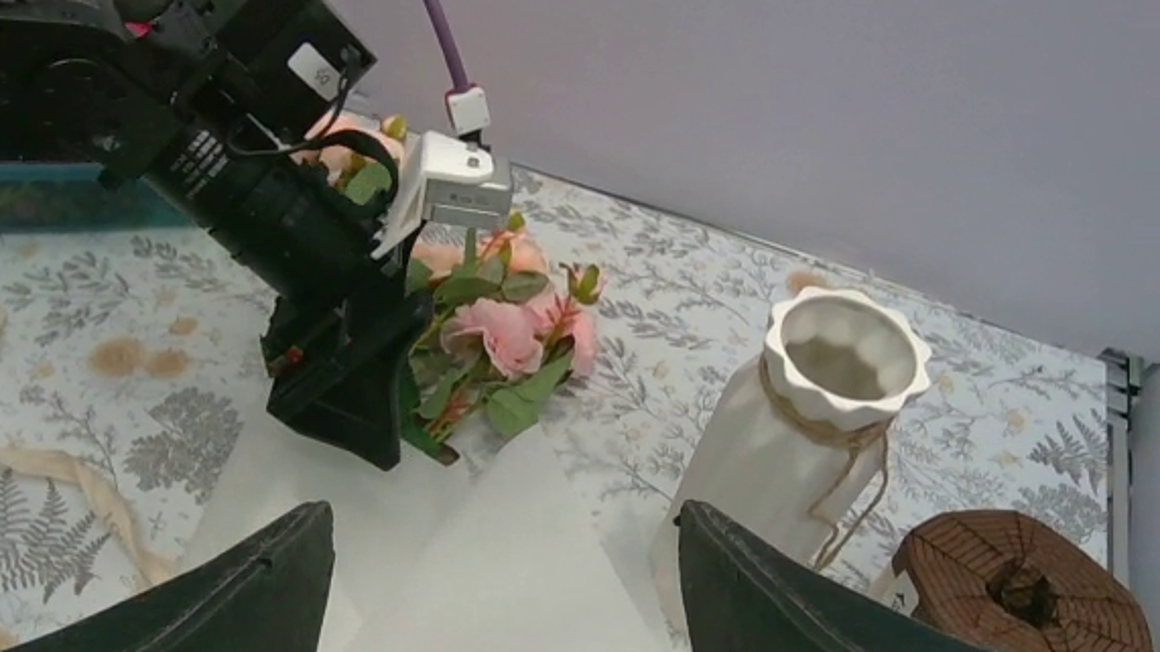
Q1. For an observer way out past the vase at (791, 447) and the pink rose at (494, 326), facing the camera, which would be the foreground object, the pink rose at (494, 326) or the vase at (791, 447)?
A. the pink rose
B. the vase
A1. A

Q2. Suppose the brown lid at (1004, 583) was accidentally set down in the vase at (791, 447)'s spot. To return it, should it go left or right in this view?
A. right
B. left
A2. A

Q3. In a Ken Burns effect going from the pink rose at (494, 326) to the vase at (791, 447), does the view drift right or left?
A. right
B. left
A3. A

Q4. Suppose a toy car drives from the brown lid at (1004, 583) straight to the photo's right side. Does it have to cross the middle of the photo?
A. no
B. yes
A4. A

Q5. Using a depth slice that isolates whichever of the vase at (791, 447) and the pink rose at (494, 326) is nearer, would the slice exclude the pink rose at (494, 326)?
A. yes
B. no
A5. A

